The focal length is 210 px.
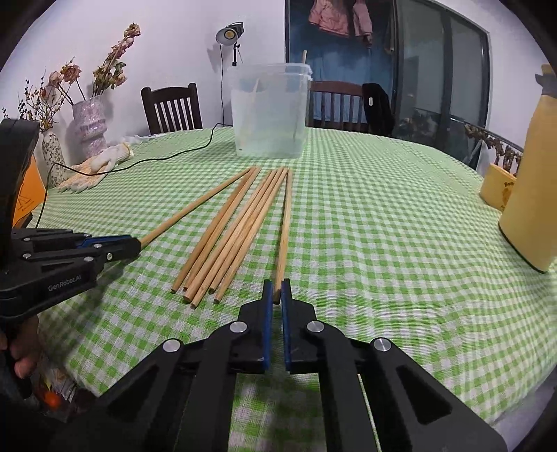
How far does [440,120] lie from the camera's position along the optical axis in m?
1.546

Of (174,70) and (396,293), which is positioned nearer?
(396,293)

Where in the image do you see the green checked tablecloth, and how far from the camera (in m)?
(383, 226), 0.205 m

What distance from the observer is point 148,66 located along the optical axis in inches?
29.45

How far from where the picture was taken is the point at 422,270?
153 mm

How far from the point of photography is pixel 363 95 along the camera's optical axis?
3.106ft

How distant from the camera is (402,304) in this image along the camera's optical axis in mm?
128

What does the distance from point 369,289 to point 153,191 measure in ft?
0.998

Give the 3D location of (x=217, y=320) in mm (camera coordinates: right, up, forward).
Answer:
(-37, -57, 124)

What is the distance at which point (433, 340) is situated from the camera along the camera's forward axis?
10.0 centimetres

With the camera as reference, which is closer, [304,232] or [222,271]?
[222,271]

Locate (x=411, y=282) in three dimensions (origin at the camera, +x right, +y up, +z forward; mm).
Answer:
(109, -42, 144)

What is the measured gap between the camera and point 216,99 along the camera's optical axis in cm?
161.4

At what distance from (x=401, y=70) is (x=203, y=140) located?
82.49 inches

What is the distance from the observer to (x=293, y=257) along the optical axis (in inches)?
6.78

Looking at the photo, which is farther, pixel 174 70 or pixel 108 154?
pixel 174 70

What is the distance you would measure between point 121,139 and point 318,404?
0.923 m

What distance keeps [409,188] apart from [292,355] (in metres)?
0.312
